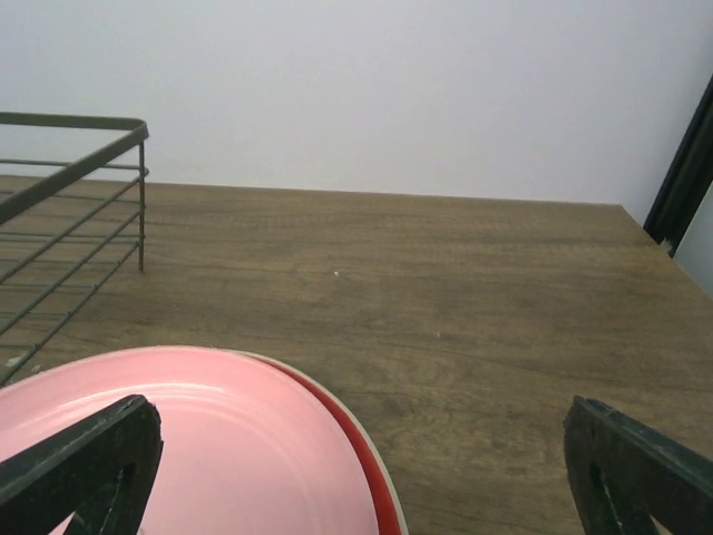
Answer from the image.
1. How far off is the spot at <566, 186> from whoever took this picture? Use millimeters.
around 480 millimeters
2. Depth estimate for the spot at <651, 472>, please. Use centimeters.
around 6.8 centimeters
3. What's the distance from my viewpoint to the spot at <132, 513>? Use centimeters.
around 8.5 centimeters
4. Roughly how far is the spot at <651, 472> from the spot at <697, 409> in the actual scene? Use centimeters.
around 24.7 centimeters
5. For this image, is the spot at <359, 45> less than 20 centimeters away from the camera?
nope
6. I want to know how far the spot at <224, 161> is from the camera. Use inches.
around 19.6 inches
